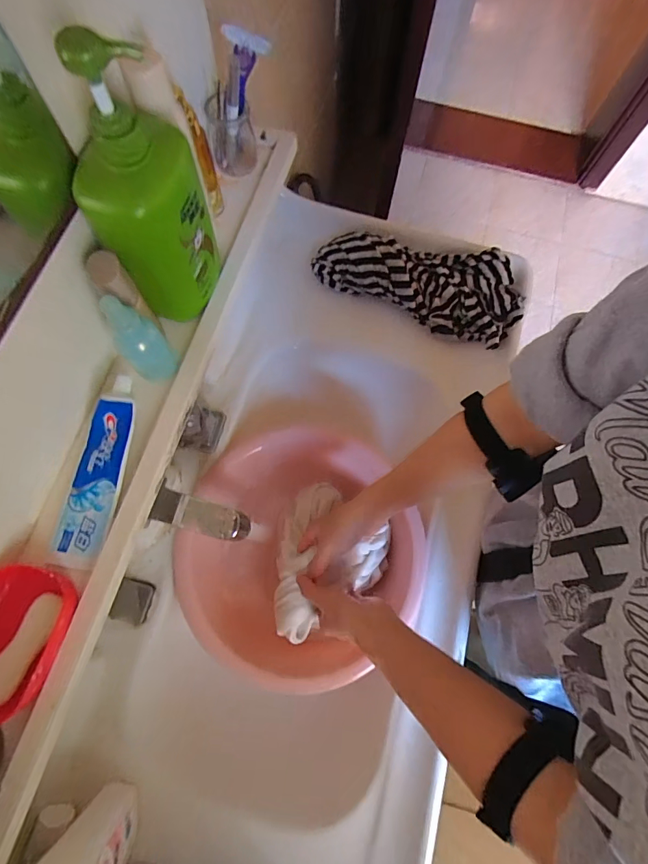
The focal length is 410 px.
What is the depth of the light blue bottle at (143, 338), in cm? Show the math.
Endpoints: (109, 294), (160, 382)
True span ≈ 9.5 cm
Span in pixels = √((160 - 109)² + (382 - 294)²) = 102 px
Depth = focal length × true span / span in pixels = 410 × 9.5 / 102 = 38.2 cm
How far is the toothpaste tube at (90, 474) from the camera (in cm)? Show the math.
Endpoints: (130, 378), (69, 569)
True span ≈ 19.3 cm
Span in pixels = √((130 - 69)² + (569 - 378)²) = 201 px
Depth = focal length × true span / span in pixels = 410 × 19.3 / 201 = 39.4 cm
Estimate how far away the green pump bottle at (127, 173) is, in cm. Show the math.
Endpoints: (88, 27), (178, 322)
True span ≈ 27.2 cm
Span in pixels = √((178 - 88)² + (322 - 27)²) = 308 px
Depth = focal length × true span / span in pixels = 410 × 27.2 / 308 = 36.2 cm
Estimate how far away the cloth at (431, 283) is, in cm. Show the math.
Endpoints: (317, 250), (524, 307)
True span ≈ 32.0 cm
Span in pixels = √((524 - 317)² + (307 - 250)²) = 215 px
Depth = focal length × true span / span in pixels = 410 × 32.0 / 215 = 61.0 cm
